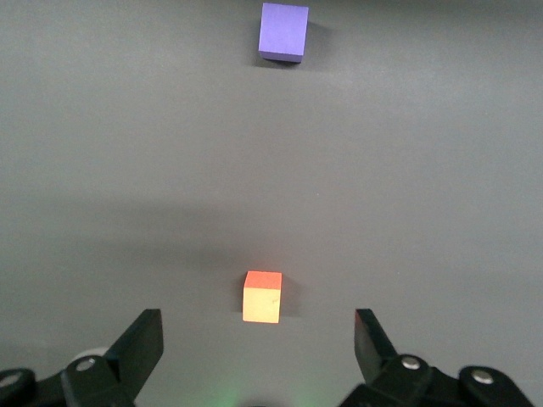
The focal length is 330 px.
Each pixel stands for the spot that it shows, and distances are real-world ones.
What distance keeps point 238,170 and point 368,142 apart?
0.707 ft

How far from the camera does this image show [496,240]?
1.827ft

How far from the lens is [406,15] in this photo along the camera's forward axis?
18.89 inches

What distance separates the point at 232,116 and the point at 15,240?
0.459 m

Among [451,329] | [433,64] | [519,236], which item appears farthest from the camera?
[451,329]

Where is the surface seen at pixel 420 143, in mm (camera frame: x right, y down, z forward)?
(235, -98, 523)

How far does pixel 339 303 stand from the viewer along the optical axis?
1.962 feet

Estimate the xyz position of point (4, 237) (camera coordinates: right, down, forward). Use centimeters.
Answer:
(-49.0, 6.0, 59.2)

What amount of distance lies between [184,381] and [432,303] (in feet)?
1.645

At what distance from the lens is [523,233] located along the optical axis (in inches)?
21.74

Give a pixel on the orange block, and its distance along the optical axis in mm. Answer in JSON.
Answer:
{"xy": [261, 297], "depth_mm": 538}

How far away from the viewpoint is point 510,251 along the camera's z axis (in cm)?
56.1

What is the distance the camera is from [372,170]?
0.537 metres

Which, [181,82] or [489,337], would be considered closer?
[181,82]

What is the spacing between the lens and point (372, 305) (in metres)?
0.596

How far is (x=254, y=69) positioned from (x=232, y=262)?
326mm

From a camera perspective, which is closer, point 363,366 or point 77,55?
point 363,366

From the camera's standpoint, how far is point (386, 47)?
49.1 centimetres

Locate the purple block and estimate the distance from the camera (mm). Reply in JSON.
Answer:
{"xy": [282, 32], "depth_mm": 441}
